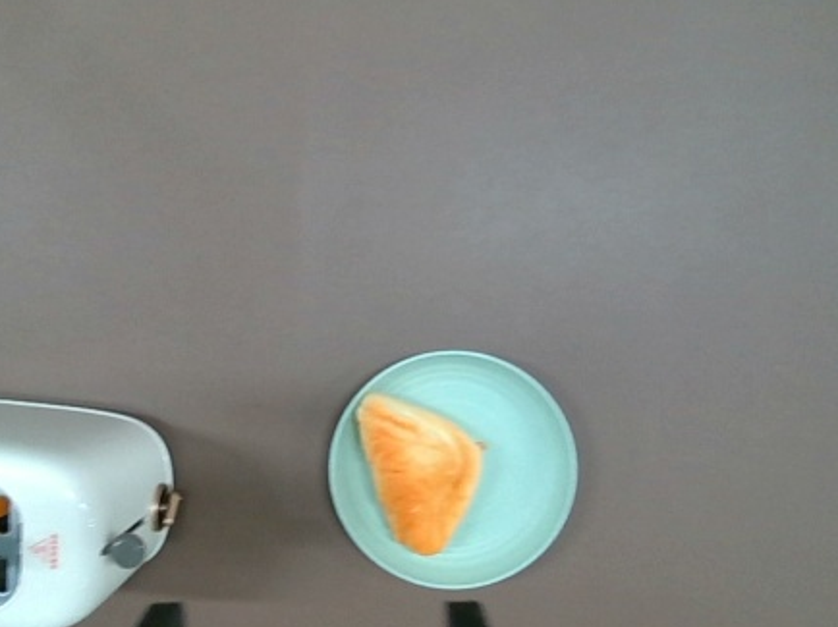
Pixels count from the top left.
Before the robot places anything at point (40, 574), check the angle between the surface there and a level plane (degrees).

2 deg

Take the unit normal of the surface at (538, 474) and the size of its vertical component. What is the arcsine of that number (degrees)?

79 deg

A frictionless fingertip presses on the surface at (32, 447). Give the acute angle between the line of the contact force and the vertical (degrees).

85 deg

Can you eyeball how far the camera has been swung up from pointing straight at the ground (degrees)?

2 deg

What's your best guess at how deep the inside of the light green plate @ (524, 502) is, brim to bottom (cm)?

1.3 centimetres

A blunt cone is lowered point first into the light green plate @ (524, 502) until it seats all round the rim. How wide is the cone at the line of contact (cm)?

18.9 centimetres

